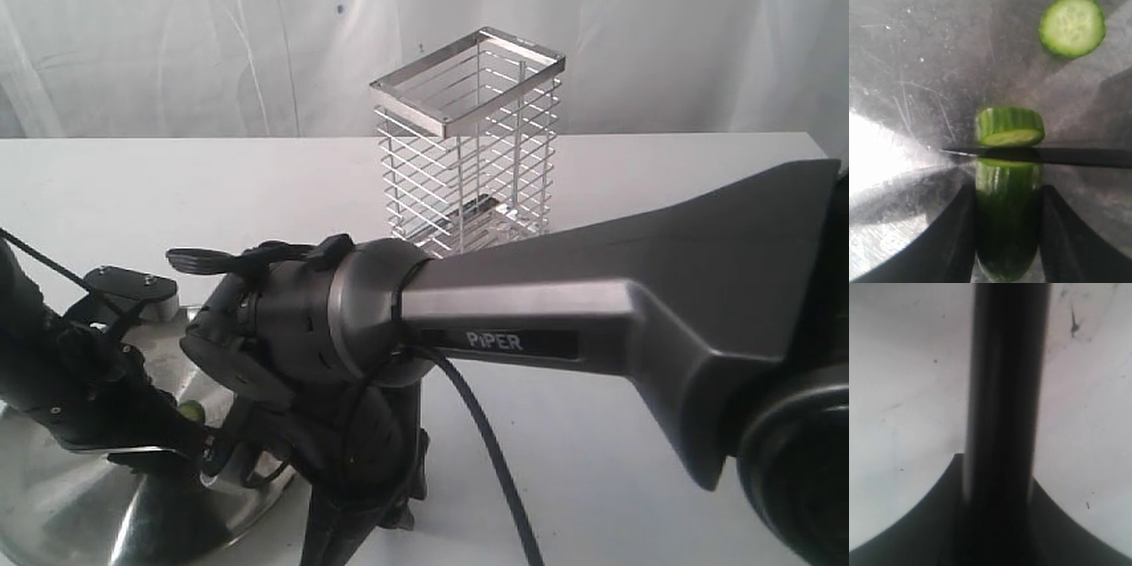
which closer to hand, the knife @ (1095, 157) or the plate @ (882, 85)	The knife.
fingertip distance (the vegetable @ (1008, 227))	1.9 centimetres.
